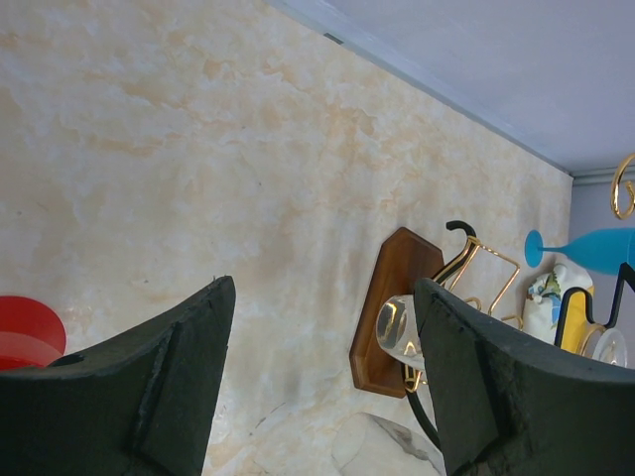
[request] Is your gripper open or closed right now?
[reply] My gripper is open, with a wide gap between its two dark fingers.
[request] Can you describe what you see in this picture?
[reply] I see my two dark gripper fingers over a cream marble-patterned surface, with a gold and black metal rack on a brown wooden base holding glasses at the right, a colourful yellow and white packet beside it, and a red object at the lower left.
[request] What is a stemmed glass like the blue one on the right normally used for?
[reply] It is normally used for drinking beverages such as wine.
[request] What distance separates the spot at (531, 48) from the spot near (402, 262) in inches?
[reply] 12.4
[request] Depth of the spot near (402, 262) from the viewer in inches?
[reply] 20.2
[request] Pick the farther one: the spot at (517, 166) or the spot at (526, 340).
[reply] spot at (517, 166)
